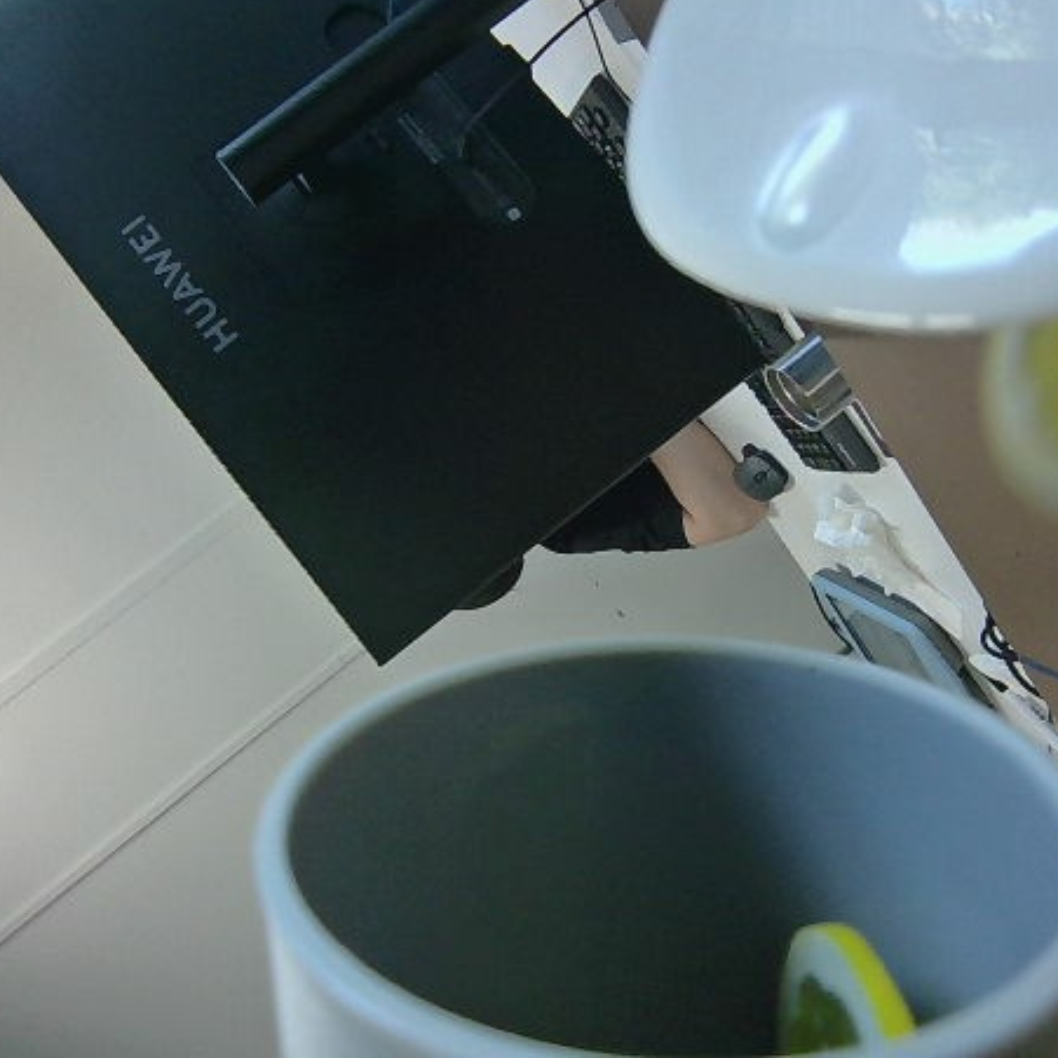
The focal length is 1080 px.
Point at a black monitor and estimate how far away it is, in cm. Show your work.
Location: (421, 376)
Edge pixels: (138, 356), (518, 57)
Size in pixels = √((518 - 138)² + (356 - 57)²) = 484 px
Actual size ≈ 31.9 cm
Distance = focal length · actual size / size in pixels = 1080 · 31.9 / 484 = 71.2 cm
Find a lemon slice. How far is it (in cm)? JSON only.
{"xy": [838, 993], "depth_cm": 13.5}
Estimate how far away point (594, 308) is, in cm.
70.3
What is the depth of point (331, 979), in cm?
9.4
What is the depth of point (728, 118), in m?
0.128
